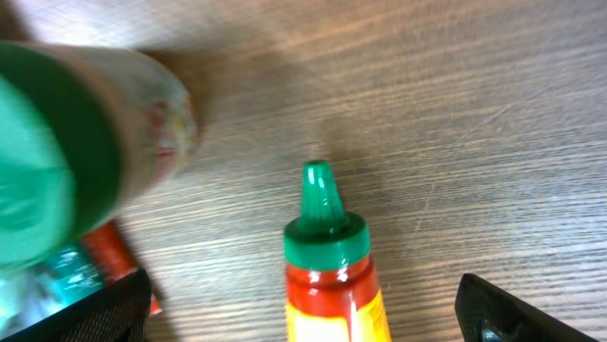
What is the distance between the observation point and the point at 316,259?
0.13m

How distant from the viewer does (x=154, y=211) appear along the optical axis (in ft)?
0.60

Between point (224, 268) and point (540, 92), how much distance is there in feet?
0.61

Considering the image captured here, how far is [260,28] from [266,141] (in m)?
0.05

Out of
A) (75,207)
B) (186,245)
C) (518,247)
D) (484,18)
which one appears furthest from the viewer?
(186,245)

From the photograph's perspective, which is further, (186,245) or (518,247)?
(186,245)

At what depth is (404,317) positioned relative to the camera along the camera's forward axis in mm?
186

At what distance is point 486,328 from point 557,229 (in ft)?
0.37

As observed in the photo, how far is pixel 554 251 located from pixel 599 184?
39 mm

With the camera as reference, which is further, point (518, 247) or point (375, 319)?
point (518, 247)

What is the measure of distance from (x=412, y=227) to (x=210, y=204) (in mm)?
110

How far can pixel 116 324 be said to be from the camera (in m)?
0.08

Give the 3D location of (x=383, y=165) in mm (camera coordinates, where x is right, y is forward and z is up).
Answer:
(39, 157, 3)

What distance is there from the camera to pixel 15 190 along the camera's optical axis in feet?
0.28

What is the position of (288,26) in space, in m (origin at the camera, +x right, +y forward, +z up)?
(-0.007, 0.141, 0.064)

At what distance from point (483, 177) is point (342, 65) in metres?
0.09

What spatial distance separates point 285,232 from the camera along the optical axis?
5.77 inches

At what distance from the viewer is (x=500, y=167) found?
0.15 meters

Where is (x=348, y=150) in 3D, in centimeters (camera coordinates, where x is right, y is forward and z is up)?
(2.2, 15.7, 1.0)

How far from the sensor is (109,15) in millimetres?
149

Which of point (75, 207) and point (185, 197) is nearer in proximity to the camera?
point (75, 207)

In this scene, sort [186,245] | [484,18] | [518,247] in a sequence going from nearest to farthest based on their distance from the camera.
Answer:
[484,18], [518,247], [186,245]

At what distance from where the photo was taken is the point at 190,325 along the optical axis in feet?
0.69
